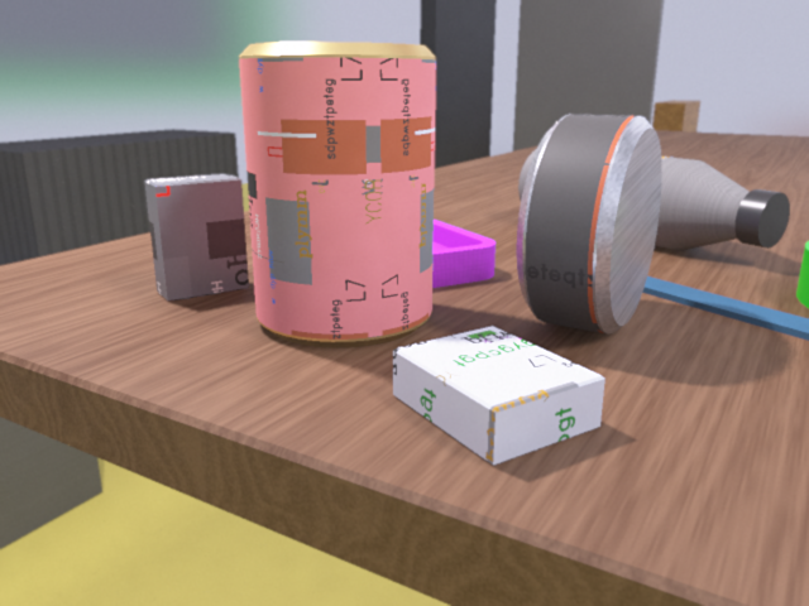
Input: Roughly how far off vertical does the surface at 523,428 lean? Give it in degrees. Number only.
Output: 0
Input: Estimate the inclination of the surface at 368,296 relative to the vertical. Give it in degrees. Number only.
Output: 0
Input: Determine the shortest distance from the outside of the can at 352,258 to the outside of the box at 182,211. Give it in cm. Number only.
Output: 3.0
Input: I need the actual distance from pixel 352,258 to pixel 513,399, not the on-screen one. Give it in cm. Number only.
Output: 9.2
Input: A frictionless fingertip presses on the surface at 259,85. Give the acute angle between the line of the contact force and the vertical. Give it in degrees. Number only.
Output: 90
